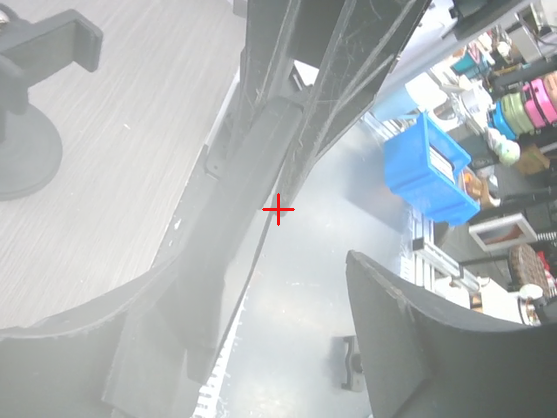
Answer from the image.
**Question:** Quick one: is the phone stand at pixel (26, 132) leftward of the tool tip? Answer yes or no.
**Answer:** Yes

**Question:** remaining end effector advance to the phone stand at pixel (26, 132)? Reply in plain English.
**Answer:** The phone stand at pixel (26, 132): 0.20m.

